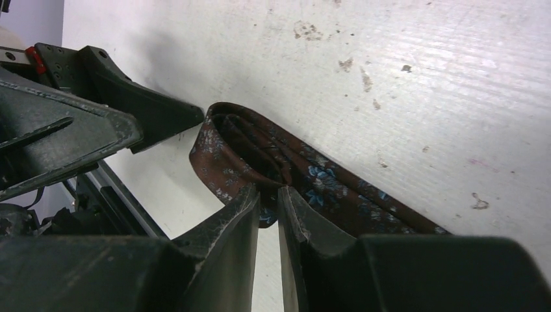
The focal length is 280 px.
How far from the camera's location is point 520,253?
33 millimetres

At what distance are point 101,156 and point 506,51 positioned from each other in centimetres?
19.7

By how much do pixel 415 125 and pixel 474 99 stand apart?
0.026m

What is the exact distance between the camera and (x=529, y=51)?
11.1 centimetres

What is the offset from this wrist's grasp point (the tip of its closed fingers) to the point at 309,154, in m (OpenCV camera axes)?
(0.025, -0.019, 0.026)

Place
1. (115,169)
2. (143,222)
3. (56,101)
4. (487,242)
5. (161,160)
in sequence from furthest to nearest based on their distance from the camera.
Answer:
(115,169) → (143,222) → (161,160) → (56,101) → (487,242)

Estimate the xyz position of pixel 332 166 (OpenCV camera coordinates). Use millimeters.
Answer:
(35, 7, 166)

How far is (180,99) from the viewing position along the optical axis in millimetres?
262

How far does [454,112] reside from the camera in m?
0.128

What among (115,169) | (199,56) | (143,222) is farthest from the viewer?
(115,169)

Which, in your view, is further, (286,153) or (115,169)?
(115,169)

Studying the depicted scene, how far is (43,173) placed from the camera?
0.148 meters

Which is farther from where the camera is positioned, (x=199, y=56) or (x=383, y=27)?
(x=199, y=56)

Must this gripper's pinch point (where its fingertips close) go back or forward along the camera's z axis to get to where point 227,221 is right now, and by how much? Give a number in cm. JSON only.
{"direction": "back", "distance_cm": 5.8}

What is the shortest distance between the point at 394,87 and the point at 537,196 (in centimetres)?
7.5

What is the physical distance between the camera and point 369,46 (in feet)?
0.492

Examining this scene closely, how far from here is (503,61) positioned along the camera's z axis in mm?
116

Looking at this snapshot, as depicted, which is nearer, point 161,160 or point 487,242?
point 487,242

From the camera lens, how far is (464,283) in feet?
0.100

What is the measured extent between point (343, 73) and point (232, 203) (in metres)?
0.099

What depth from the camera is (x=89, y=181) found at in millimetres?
412

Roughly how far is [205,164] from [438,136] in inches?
5.08

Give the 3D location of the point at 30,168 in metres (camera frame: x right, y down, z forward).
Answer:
(-0.133, 0.007, 0.153)

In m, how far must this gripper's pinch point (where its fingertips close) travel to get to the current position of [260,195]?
0.008

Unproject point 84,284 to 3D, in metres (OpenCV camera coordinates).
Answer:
(-0.021, 0.014, 0.030)

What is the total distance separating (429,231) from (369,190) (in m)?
0.035

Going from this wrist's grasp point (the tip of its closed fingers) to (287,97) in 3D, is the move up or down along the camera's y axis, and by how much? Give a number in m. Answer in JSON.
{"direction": "up", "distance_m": 0.057}
